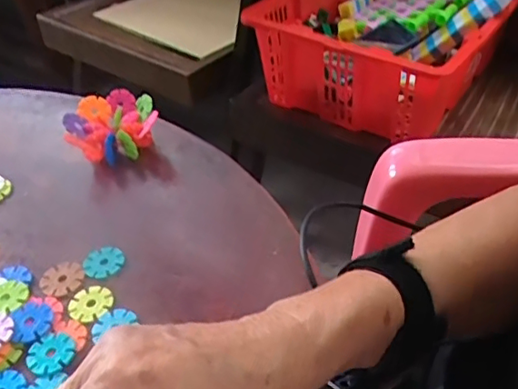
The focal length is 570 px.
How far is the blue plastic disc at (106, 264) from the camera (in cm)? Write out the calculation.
Edges: (82, 263), (125, 263)
True size ~ 3.4 cm
Apparent size = 125 - 82 = 43 px
Distance = focal length * true size / apparent size = 570 * 3.4 / 43 = 45.1 cm
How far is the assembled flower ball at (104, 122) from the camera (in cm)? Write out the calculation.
Edges: (62, 119), (157, 119)
True size ~ 9.3 cm
Apparent size = 157 - 62 = 95 px
Distance = focal length * true size / apparent size = 570 * 9.3 / 95 = 55.8 cm
